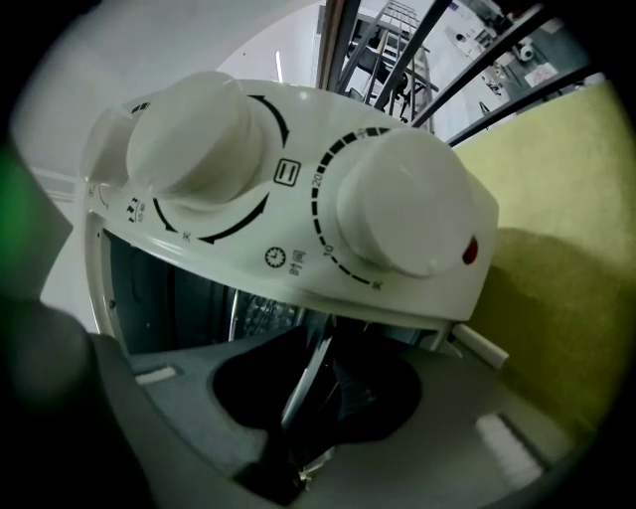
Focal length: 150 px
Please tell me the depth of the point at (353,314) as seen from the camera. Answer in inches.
The point at (353,314) lies at roughly 2.6 in from the camera.

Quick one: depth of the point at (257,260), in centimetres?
The distance from the camera to the point at (257,260) is 4.6 cm.

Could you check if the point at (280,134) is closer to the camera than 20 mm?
No

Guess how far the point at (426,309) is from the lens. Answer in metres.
The distance between the lens and the point at (426,309) is 0.054 m.

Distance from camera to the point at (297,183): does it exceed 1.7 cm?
Yes

